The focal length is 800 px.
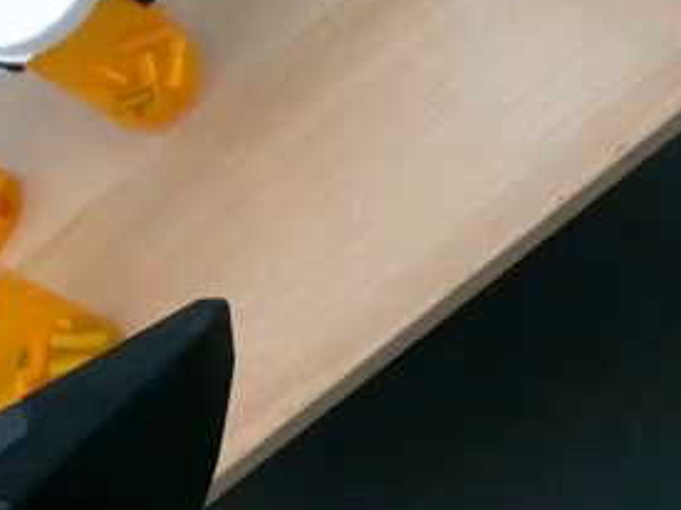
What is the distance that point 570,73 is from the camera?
22.0 cm

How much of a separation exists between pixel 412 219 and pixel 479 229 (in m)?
0.020

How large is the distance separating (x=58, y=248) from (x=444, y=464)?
0.595 ft

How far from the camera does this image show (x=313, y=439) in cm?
37.5

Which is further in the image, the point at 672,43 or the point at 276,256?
the point at 276,256

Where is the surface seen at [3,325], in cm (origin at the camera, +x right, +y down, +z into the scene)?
(-8.2, 1.7, 20.4)

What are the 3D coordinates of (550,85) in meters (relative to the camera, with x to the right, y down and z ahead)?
(0.060, -0.048, 0.221)

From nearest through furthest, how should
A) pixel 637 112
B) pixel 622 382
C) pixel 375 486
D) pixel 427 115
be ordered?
pixel 637 112 → pixel 427 115 → pixel 622 382 → pixel 375 486

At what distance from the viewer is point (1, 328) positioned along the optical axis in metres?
0.203

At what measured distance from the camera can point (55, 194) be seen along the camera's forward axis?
283 millimetres

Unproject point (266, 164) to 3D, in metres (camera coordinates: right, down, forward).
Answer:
(-0.023, -0.028, 0.251)

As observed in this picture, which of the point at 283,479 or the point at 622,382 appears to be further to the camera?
the point at 283,479

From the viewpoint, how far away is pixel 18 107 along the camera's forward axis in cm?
30.5

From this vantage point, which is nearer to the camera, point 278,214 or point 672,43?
point 672,43

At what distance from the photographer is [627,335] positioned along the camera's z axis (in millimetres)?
333

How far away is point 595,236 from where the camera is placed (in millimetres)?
353

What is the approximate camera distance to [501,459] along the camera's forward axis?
0.338 m

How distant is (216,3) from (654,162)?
20.4cm

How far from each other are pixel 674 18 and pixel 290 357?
5.58 inches

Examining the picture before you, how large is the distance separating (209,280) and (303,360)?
4.2cm

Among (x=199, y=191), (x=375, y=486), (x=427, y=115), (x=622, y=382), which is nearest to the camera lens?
(x=427, y=115)

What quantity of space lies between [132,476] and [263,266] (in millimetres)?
161

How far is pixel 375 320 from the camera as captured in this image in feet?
0.715
